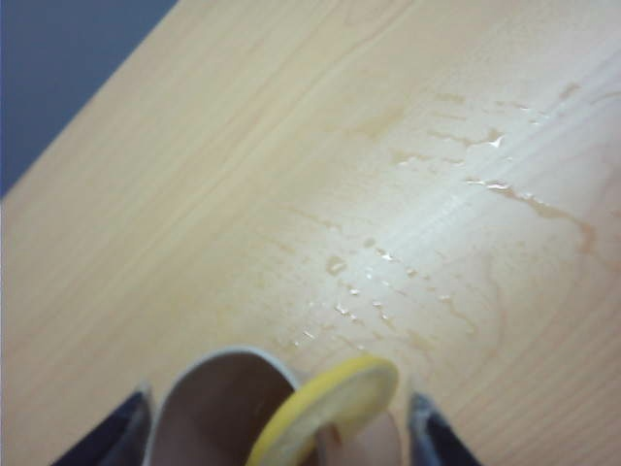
> From this vantage point, how far off is the lemon slice at <330, 407>?
A: 12.3 cm
B: 20.8 cm
A: 12.3 cm
> Note to self: check how much farther pixel <164, 47> is from the camera than pixel <336, 395>.
A: 28.8 cm
B: 51.5 cm
A: 28.8 cm
> So which is further, pixel <15, 274> or pixel <388, 267>?
A: pixel <388, 267>
B: pixel <15, 274>
B: pixel <15, 274>
> What's the 3D distance the lemon slice at <330, 407> to pixel <221, 411>?
A: 14.2 cm
B: 7.1 cm
B: 7.1 cm
> What is the distance between the camera and pixel <120, 342>?
A: 31.8 cm
B: 65.8 cm
A: 31.8 cm
> Estimate the real-world distance between pixel <164, 47> and pixel <120, 342>.
A: 15.1 cm
B: 26.7 cm
B: 26.7 cm
> What is the depth value of pixel <29, 150>?
A: 45.5 cm
B: 27.8 cm
A: 45.5 cm
> Give me the range from the camera to pixel <221, 411>.
A: 8.5 cm
B: 17.5 cm
B: 17.5 cm
